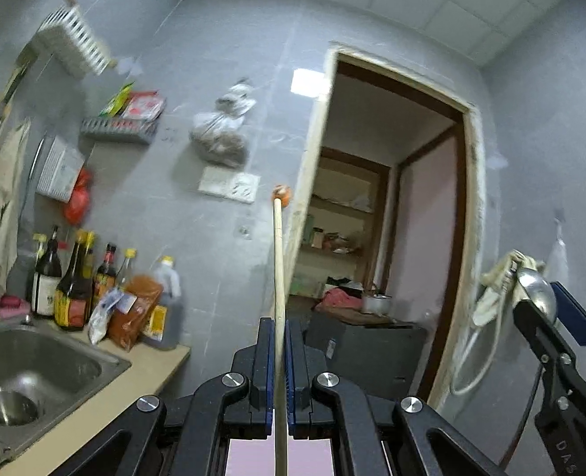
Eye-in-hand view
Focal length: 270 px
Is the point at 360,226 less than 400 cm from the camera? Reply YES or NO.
YES

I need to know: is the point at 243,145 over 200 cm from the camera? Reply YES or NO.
NO

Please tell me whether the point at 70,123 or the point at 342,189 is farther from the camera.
the point at 342,189

